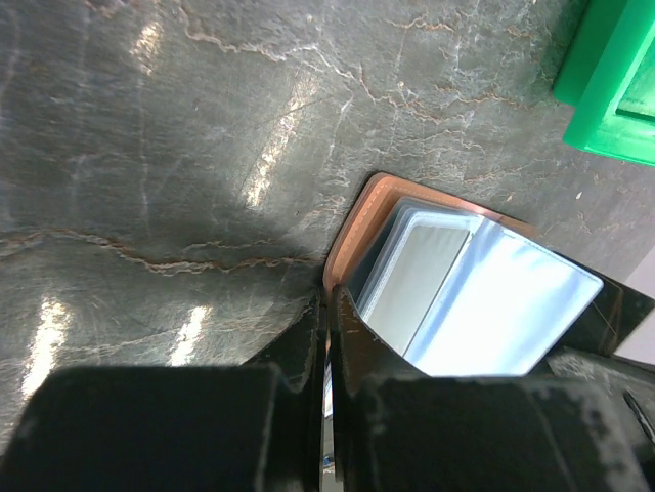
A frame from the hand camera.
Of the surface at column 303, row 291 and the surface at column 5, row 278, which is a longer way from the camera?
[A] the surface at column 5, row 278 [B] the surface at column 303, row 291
B
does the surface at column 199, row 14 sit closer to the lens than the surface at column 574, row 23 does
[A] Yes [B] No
A
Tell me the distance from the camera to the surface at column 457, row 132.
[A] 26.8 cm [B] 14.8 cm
B
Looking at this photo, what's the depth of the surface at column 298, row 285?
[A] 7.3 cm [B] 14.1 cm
B
